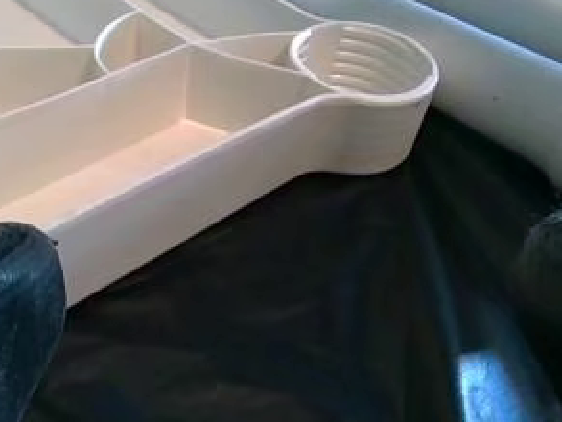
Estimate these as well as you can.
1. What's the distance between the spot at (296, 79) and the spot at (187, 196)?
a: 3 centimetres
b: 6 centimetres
b: 6 centimetres
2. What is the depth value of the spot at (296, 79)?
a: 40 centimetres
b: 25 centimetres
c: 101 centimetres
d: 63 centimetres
b: 25 centimetres
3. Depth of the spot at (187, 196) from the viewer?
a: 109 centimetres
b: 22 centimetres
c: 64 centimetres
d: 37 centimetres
b: 22 centimetres
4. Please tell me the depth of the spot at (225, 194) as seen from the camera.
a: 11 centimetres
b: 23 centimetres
b: 23 centimetres
